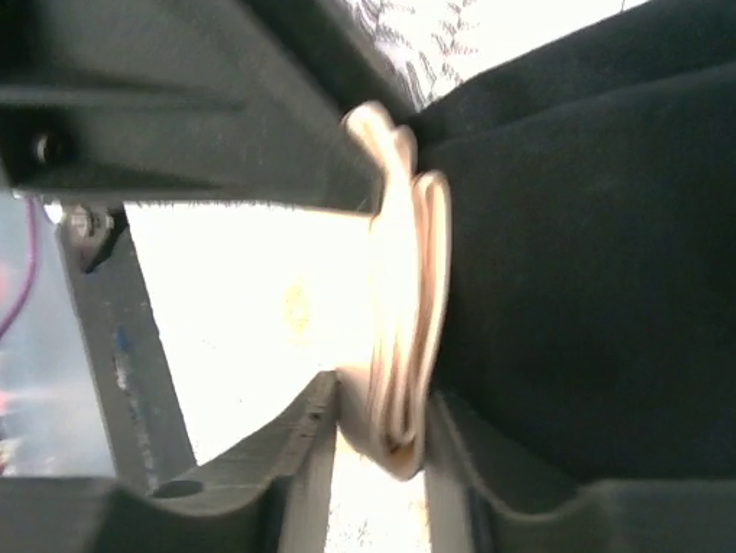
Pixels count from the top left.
- Say the depth of the spot at pixel (x=728, y=161). (in mm)
- about 92 mm
- How far does the spot at pixel (x=728, y=161) sit from the spot at pixel (x=308, y=175) in mm?
- about 78 mm
- Would you say the spot at pixel (x=294, y=527) lies more than 30 mm from where the camera is?
- yes
- So how far away from us is the spot at pixel (x=540, y=380) in this picture in mm?
- about 120 mm
